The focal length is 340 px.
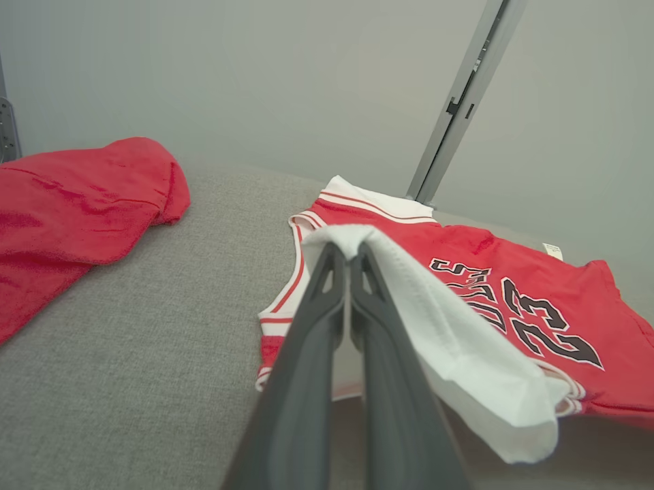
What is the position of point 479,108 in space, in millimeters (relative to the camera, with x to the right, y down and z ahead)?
(358, -320, 758)

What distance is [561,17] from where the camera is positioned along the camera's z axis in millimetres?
653

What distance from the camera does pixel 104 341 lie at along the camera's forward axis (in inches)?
8.08

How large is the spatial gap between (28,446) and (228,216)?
22.5 centimetres

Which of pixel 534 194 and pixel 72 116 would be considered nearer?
pixel 72 116

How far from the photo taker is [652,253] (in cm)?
100.4

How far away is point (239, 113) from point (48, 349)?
26.45 inches

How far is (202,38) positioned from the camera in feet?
2.20

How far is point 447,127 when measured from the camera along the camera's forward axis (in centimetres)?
79.1

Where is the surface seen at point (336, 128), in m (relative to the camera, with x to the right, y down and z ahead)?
(0.021, -0.276, 0.779)

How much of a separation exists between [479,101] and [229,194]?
2.156 feet

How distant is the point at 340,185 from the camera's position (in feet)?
1.36

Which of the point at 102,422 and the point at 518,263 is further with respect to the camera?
the point at 518,263

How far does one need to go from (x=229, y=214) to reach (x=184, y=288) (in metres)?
0.11

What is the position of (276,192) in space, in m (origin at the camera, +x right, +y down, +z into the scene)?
(-0.063, -0.065, 0.412)

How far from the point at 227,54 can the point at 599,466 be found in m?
0.83

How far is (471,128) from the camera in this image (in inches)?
30.84

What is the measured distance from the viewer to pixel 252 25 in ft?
2.16

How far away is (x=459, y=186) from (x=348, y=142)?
1.053 feet

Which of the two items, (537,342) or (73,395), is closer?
(73,395)

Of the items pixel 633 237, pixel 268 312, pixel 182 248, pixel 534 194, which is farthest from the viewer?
pixel 633 237

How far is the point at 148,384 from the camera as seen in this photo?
193mm

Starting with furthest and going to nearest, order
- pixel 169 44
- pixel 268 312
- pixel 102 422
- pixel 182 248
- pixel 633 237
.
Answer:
pixel 633 237
pixel 169 44
pixel 182 248
pixel 268 312
pixel 102 422
